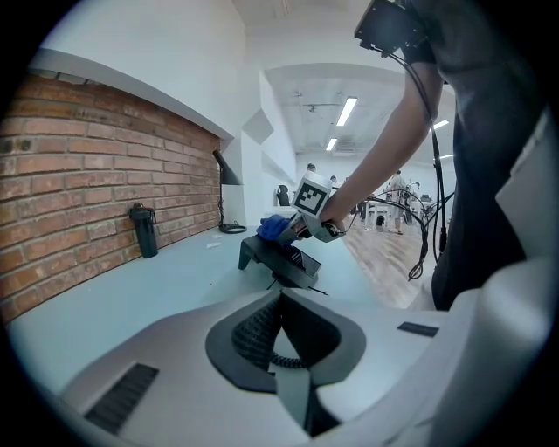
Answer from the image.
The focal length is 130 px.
width (the blue microfibre cloth): 7.8 cm
